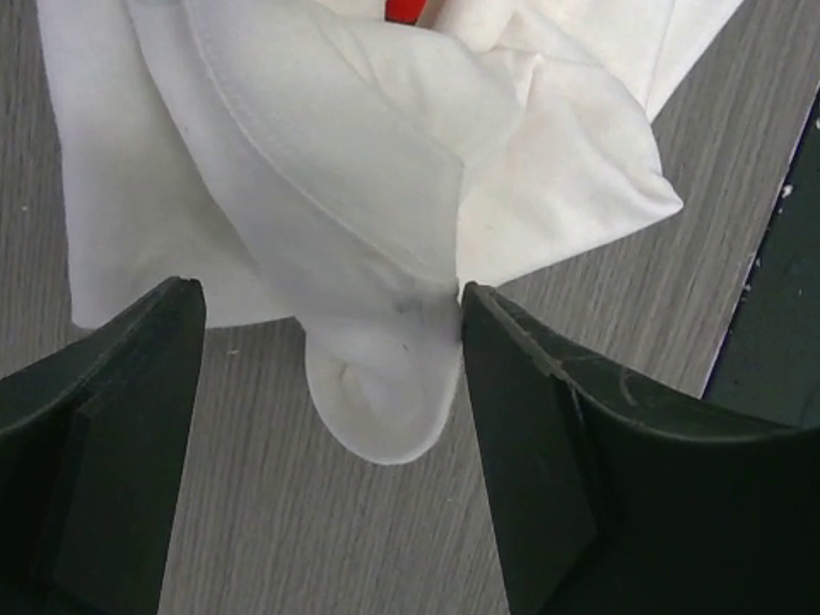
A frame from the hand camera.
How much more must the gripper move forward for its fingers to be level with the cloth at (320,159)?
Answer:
0.5 inches
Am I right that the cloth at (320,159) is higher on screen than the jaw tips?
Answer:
yes
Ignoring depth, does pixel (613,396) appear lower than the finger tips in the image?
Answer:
yes
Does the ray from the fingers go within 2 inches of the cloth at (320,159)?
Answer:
yes
